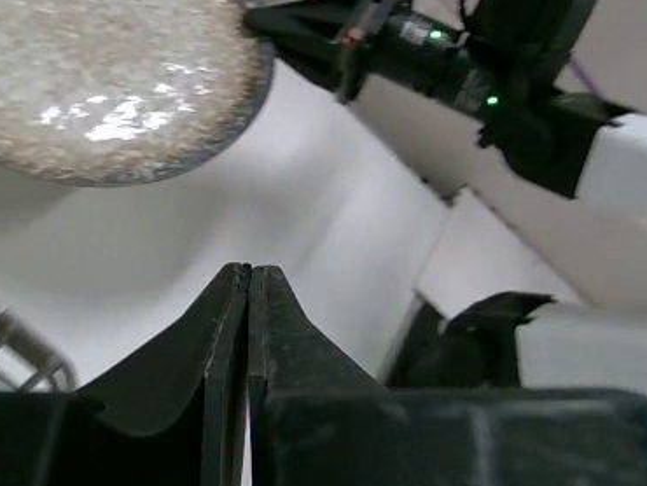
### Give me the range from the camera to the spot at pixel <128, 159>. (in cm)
About 42.0cm.

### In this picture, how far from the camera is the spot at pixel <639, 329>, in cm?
About 47.1cm.

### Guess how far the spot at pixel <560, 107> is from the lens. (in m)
About 0.459m.

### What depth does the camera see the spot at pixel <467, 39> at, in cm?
About 48.9cm.

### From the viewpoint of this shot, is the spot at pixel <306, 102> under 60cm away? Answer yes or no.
No.

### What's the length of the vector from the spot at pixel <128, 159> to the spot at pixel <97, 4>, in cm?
About 11.1cm.

